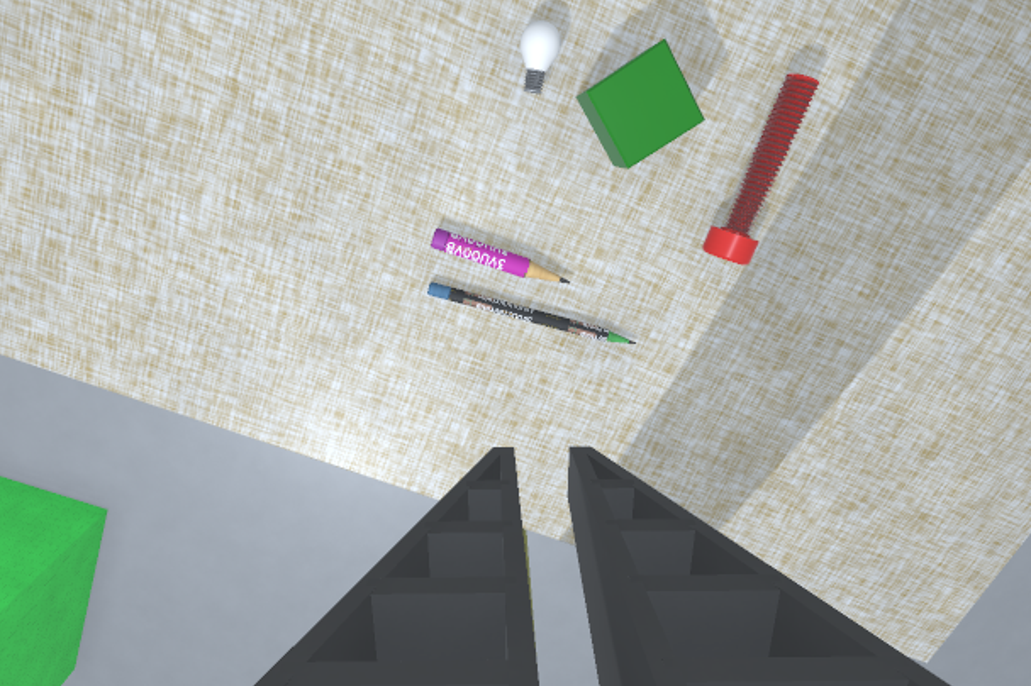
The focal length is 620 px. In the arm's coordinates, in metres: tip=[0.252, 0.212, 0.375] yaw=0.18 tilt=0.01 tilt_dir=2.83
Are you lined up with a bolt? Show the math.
Bolt: pixel (762, 171)
Where the gripper would land: (510, 246)
Error right in the image ≈ 0.153 m
Error up in the image ≈ 0.047 m
Image right, in the arm's axes = (cos(yaw), sin(yaw)) = (cos(0.18), sin(0.18)) = (0.984, 0.179)
Image up, in the arm's axes = (-sin(yaw), cos(yaw)) = (-0.179, 0.984)
Move = error right × image right + error up × image up = 0.153 × (0.984, 0.179) + 0.047 × (-0.179, 0.984) = (0.142, 0.074) m
Goal = tip + move = (0.252, 0.212) + (0.142, 0.074) = (0.394, 0.286) m
Distance to move = √(0.142² + 0.074²) = 0.160 m
Lined up (within 0.02 m)? 0.160 ≥ 0.02, so no
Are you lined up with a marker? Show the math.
Marker: pixel (490, 256)
Where the gripper would land: (510, 246)
Error right in the image ≈ -0.013 m
Error up in the image ≈ -0.004 m
Image right, in the arm's axes = (cos(yaw), sin(yaw)) = (cos(0.18), sin(0.18)) = (0.984, 0.179)
Image up, in the arm's axes = (-sin(yaw), cos(yaw)) = (-0.179, 0.984)
Move = error right × image right + error up × image up = -0.013 × (0.984, 0.179) + (-0.004) × (-0.179, 0.984) = (-0.012, -0.006) m
Goal = tip + move = (0.252, 0.212) + (-0.012, -0.006) = (0.240, 0.206) m
Distance to move = √((-0.012)² + (-0.006)²) = 0.013 m
Lined up (within 0.02 m)? 0.013 < 0.02, so yes
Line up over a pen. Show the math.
Pen: pixel (524, 314)
Where the gripper would land: (510, 246)
Error right in the image ≈ 0.010 m
Error up in the image ≈ -0.045 m
Image right, in the arm's axes = (cos(yaw), sin(yaw)) = (cos(0.18), sin(0.18)) = (0.984, 0.179)
Image up, in the arm's axes = (-sin(yaw), cos(yaw)) = (-0.179, 0.984)
Move = error right × image right + error up × image up = 0.010 × (0.984, 0.179) + (-0.045) × (-0.179, 0.984) = (0.018, -0.042) m
Goal = tip + move = (0.252, 0.212) + (0.018, -0.042) = (0.270, 0.170) m
Distance to move = √(0.018² + (-0.042)²) = 0.046 m
Lined up before moving (within 0.02 m)? 0.046 ≥ 0.02, so no
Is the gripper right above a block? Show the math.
Block: pixel (641, 105)
Where the gripper would land: (510, 246)
Error right in the image ≈ 0.071 m
Error up in the image ≈ 0.085 m
Image right, in the arm's axes = (cos(yaw), sin(yaw)) = (cos(0.18), sin(0.18)) = (0.984, 0.179)
Image up, in the arm's axes = (-sin(yaw), cos(yaw)) = (-0.179, 0.984)
Move = error right × image right + error up × image up = 0.071 × (0.984, 0.179) + 0.085 × (-0.179, 0.984) = (0.055, 0.096) m
Goal = tip + move = (0.252, 0.212) + (0.055, 0.096) = (0.307, 0.308) m
Distance to move = √(0.055² + 0.096²) = 0.111 m
Lined up (within 0.02 m)? 0.111 ≥ 0.02, so no
